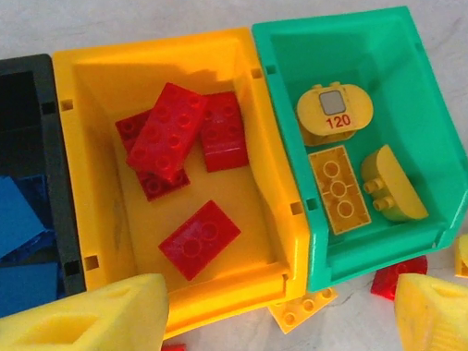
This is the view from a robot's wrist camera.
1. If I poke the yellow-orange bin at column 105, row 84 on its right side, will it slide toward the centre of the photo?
no
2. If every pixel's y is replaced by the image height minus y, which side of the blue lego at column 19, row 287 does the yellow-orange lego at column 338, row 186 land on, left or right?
right
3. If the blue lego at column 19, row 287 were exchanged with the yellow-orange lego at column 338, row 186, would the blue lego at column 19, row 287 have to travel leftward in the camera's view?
no
